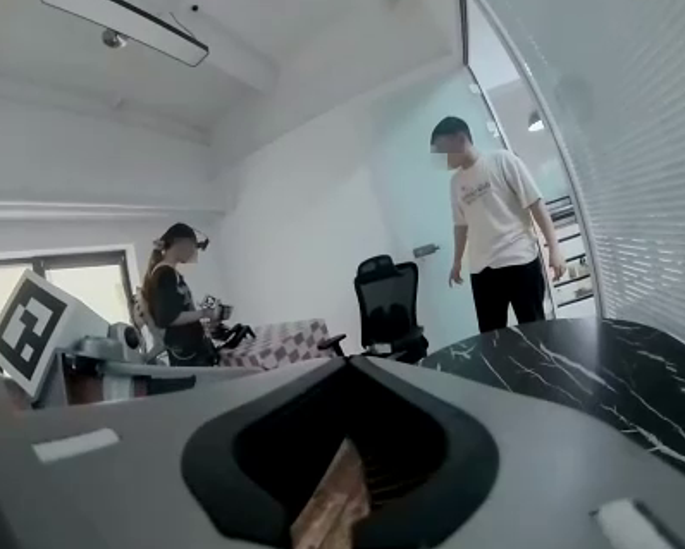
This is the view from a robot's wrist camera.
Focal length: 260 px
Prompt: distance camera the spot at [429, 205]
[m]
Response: Approx. 1.873 m.

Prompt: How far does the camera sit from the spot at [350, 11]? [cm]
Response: Approx. 180.9 cm.

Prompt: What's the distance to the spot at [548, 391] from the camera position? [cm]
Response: Approx. 47.5 cm.

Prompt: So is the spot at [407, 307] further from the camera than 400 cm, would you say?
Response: No.

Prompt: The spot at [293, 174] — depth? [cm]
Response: Approx. 241.0 cm.

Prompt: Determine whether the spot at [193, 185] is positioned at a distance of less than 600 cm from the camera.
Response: Yes.

